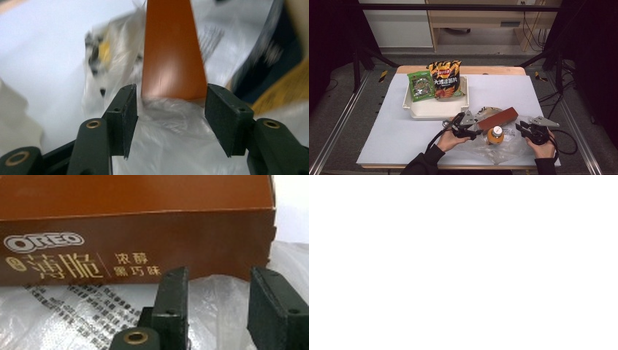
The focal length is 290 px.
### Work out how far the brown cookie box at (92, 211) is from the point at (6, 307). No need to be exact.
~95 millimeters

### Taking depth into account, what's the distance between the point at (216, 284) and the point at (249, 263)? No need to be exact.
About 25 millimeters apart.

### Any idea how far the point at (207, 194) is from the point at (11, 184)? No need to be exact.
They're about 92 millimeters apart.

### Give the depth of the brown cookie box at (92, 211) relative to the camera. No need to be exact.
Around 114 millimeters.

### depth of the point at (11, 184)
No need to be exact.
Somewhere near 144 millimeters.

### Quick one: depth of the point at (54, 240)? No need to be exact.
Around 145 millimeters.

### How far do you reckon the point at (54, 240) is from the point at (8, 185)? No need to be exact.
Around 31 millimeters.

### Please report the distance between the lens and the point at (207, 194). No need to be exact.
Its depth is about 112 millimeters.

